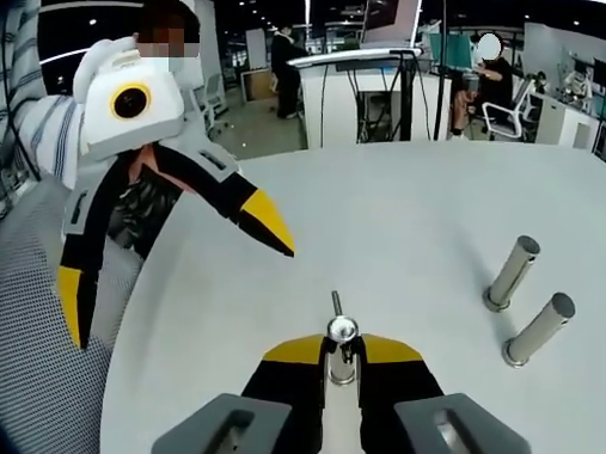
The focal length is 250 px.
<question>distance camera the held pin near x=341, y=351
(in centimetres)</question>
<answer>about 10.9 cm</answer>
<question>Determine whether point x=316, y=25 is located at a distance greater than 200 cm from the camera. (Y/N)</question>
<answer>Y</answer>
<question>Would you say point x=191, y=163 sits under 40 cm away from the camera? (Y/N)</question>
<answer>Y</answer>
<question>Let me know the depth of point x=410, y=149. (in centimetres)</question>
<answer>about 39.4 cm</answer>
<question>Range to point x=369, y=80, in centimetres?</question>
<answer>about 149.3 cm</answer>
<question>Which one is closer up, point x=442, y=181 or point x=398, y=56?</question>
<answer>point x=442, y=181</answer>
